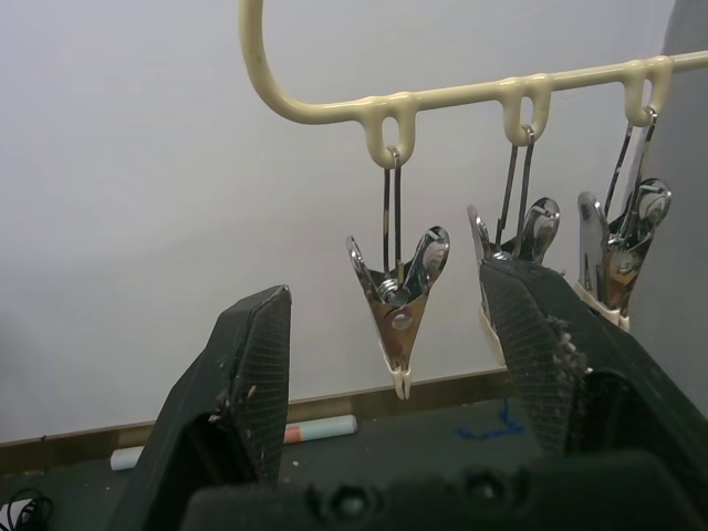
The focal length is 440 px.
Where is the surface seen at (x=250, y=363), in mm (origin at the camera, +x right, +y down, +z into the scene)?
(-18, 17, 73)

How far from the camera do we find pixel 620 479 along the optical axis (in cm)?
5.0

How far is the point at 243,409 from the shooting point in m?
0.067

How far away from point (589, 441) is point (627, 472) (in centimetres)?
1.6

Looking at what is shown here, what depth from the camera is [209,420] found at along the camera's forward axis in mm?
63

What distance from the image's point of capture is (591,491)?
0.050 m

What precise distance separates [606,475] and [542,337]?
2.5cm

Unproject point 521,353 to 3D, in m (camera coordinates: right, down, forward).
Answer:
(0.032, 0.017, 0.083)

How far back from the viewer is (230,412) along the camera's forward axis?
64mm

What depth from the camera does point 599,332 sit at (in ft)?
0.220

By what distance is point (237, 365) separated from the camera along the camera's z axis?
2.78 inches

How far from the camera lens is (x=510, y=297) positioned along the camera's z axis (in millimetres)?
88

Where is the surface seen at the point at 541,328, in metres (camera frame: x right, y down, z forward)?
(0.031, 0.011, 0.073)

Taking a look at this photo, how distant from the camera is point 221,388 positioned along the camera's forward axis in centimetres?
6.6

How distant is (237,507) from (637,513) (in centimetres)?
4.6
